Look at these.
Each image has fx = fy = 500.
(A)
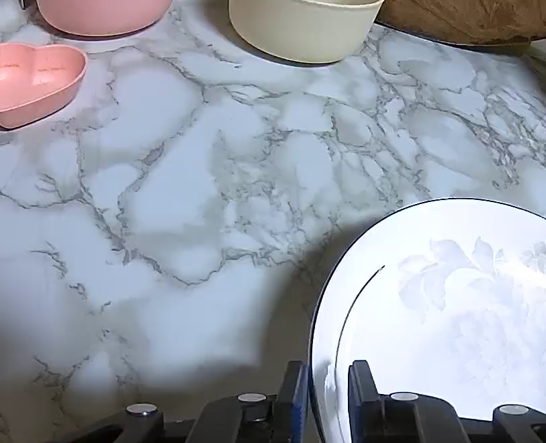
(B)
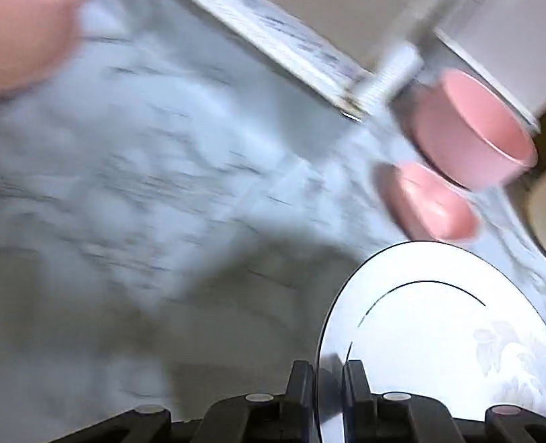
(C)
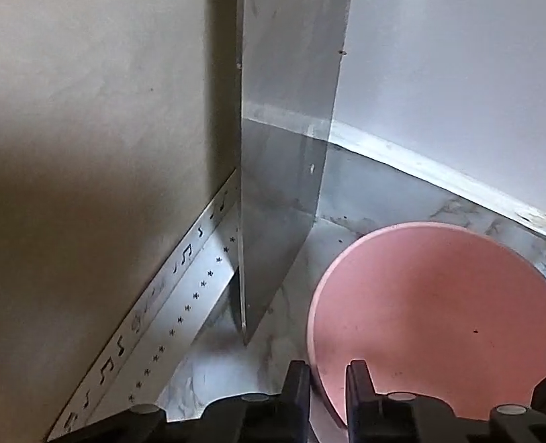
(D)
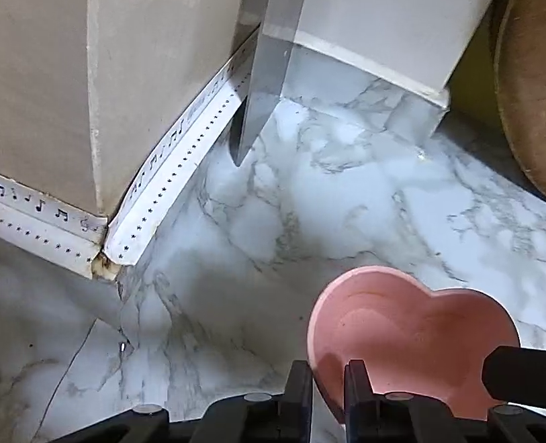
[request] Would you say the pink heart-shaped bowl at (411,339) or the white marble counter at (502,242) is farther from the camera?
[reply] white marble counter
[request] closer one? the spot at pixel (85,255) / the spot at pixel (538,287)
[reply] spot at pixel (85,255)
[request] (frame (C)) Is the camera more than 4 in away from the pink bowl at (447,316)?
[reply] yes
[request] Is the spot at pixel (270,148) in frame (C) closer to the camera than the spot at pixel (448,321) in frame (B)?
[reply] yes
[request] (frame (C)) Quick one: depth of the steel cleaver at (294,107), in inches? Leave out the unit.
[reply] 7.1
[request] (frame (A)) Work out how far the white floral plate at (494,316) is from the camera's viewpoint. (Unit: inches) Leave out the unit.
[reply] 8.8
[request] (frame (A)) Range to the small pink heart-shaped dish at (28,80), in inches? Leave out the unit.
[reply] 10.7
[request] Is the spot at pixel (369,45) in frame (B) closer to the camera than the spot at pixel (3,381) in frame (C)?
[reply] no
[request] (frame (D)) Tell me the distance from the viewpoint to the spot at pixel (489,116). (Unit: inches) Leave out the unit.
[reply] 17.8
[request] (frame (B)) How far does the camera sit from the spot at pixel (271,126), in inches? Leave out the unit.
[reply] 12.6
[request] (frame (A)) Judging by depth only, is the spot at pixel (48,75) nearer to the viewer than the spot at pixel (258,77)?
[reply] yes
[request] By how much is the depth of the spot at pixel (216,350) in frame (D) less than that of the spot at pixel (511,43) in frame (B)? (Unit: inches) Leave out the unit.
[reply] 6.7
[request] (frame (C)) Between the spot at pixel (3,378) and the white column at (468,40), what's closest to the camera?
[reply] spot at pixel (3,378)
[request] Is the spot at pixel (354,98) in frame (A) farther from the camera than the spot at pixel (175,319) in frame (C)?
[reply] yes
